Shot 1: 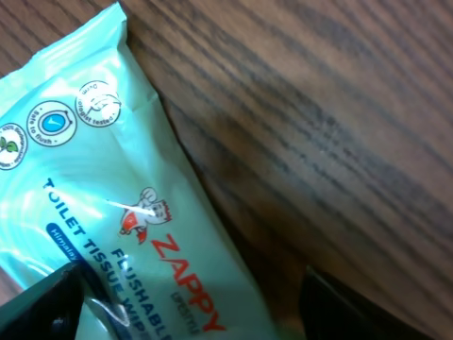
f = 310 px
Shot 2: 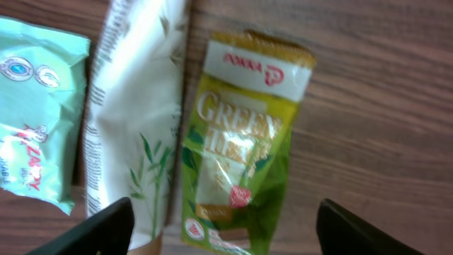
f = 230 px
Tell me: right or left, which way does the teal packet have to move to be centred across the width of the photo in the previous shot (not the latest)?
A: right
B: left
A: right
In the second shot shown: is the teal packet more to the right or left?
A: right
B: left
B: left
